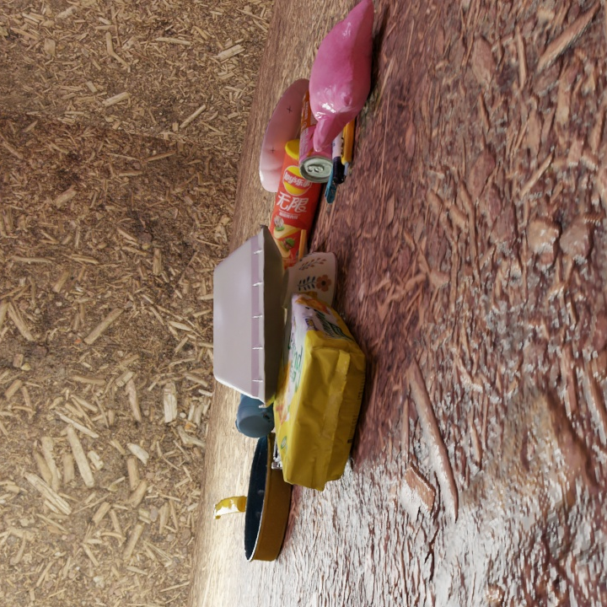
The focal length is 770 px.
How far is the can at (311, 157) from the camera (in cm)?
115.0
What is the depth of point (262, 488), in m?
1.203
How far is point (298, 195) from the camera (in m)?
1.213
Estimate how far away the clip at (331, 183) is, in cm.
110.3
